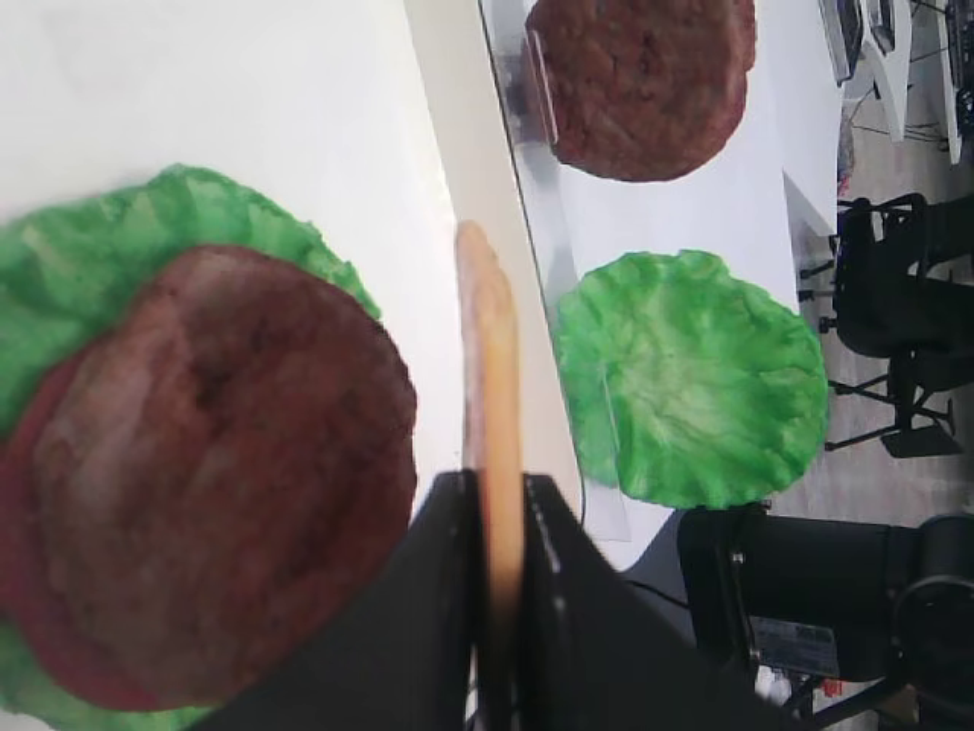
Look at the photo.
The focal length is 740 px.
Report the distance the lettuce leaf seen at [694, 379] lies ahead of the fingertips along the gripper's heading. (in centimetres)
The approach depth from the fingertips to the lettuce leaf seen at [694, 379] is about 17.9 centimetres.

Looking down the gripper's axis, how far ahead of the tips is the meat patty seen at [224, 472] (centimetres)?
Moving straight along its axis, the tool tip reaches the level of the meat patty seen at [224, 472] after 2.0 centimetres.

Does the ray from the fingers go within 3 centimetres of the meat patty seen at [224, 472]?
No

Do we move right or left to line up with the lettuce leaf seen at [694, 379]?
To bring the tool in line with the lettuce leaf seen at [694, 379], nudge it right.

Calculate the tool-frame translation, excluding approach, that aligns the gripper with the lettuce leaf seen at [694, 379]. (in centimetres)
To line the gripper up with the lettuce leaf seen at [694, 379] in its own frame, it should move 8.6 centimetres right and 6.2 centimetres down.

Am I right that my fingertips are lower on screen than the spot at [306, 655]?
No.

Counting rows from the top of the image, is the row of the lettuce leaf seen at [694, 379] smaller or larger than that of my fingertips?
The row number is smaller for the lettuce leaf seen at [694, 379].

